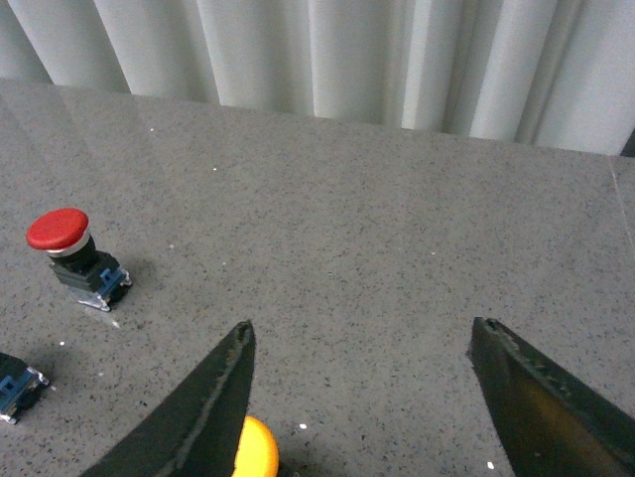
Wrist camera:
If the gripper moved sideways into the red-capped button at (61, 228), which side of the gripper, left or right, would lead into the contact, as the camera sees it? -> left
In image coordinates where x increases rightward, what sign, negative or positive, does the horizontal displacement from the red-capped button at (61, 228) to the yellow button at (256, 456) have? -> positive
